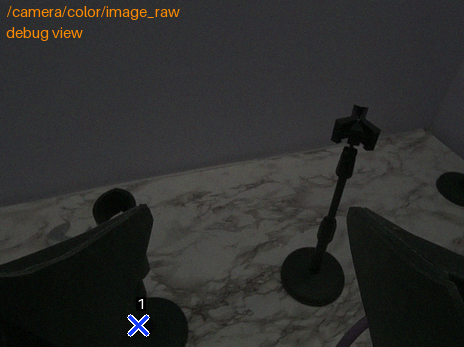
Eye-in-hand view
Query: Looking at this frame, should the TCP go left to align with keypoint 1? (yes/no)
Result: yes
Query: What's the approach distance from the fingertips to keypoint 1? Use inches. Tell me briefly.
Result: Looks like 2 inches.
